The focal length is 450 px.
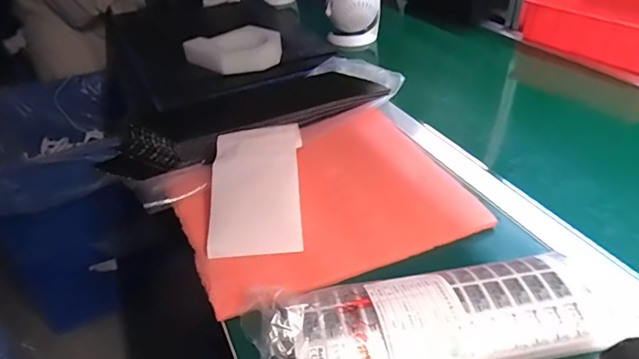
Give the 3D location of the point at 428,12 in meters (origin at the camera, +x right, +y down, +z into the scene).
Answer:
(0.310, -0.473, 1.286)

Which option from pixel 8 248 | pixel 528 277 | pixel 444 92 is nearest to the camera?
pixel 528 277

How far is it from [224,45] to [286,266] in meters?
0.50

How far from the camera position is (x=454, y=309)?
1.304 feet

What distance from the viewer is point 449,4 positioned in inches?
49.97

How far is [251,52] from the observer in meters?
0.86

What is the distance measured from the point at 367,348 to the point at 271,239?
170 millimetres

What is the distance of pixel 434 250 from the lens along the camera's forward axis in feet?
1.64

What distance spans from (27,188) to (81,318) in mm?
567

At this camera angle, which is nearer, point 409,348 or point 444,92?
point 409,348

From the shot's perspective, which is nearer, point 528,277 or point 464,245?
point 528,277

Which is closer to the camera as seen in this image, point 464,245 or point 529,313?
point 529,313

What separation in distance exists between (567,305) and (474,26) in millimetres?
1054

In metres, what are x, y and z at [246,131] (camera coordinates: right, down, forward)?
(-0.097, -0.063, 0.601)

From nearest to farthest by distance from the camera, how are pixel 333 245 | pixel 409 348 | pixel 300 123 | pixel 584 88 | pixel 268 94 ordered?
1. pixel 409 348
2. pixel 333 245
3. pixel 300 123
4. pixel 268 94
5. pixel 584 88

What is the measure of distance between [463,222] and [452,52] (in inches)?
35.65

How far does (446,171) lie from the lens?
1.976 ft

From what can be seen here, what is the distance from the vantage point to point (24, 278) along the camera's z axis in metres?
1.20

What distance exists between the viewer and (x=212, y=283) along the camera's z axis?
0.47 meters

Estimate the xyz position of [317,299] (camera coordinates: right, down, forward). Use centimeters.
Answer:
(-0.2, 11.0, 41.7)

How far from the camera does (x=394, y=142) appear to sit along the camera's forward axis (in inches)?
26.16

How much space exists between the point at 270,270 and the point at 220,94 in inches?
17.15

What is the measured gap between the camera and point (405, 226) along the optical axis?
523mm
